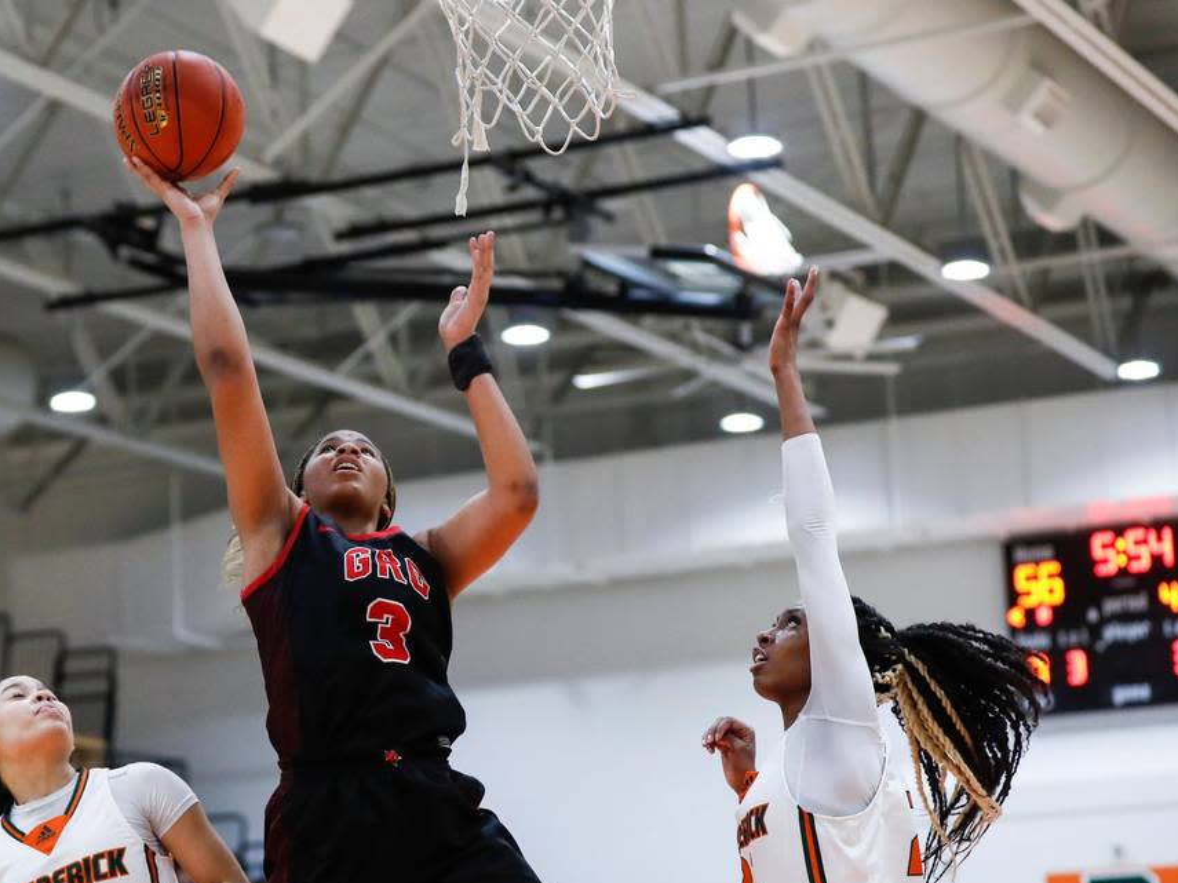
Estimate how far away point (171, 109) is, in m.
4.93
